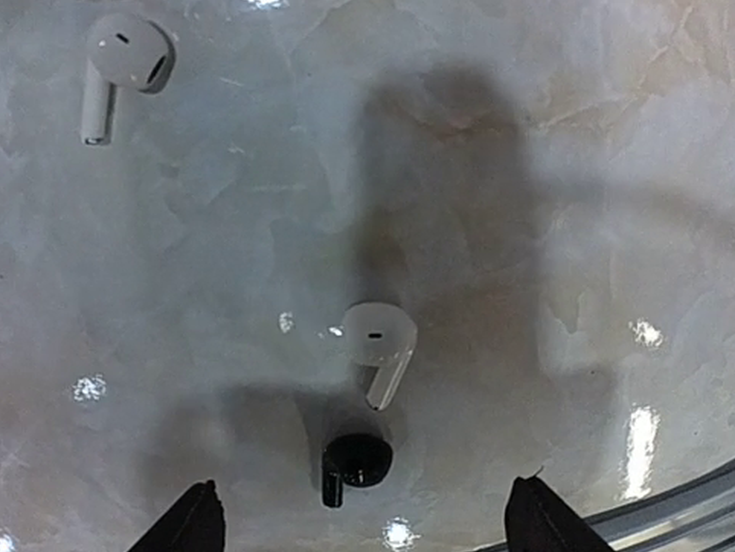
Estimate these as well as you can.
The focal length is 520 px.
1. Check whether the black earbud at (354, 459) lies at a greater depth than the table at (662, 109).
yes
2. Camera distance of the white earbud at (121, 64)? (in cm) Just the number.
10.3
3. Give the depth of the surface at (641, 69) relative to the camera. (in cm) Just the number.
10.7
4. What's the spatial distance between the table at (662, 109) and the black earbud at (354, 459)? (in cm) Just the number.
12.2
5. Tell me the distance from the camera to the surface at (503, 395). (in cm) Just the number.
13.9
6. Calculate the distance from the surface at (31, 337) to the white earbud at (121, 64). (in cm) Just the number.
8.3
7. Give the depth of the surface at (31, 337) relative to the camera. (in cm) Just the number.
12.9
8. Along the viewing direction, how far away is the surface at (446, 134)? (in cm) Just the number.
11.2
